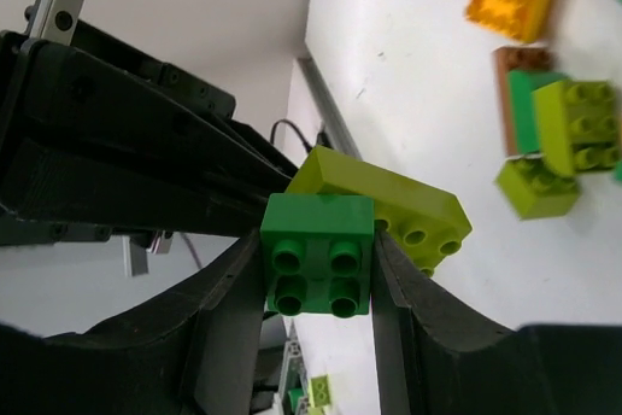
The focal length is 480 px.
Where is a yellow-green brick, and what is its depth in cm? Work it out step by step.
Location: (421, 216)
Endpoints: (309, 156), (460, 247)
Size in pixels = sqrt((460 - 309)^2 + (247 - 156)^2) = 176 px
True size ≈ 6.3 cm
Distance from the camera = focal length * true size / size in pixels = 480 * 6.3 / 176 = 17.2 cm
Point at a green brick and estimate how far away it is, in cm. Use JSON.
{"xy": [315, 235], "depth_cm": 13.0}
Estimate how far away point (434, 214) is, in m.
0.160
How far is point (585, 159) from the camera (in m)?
0.227
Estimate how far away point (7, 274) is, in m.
1.977
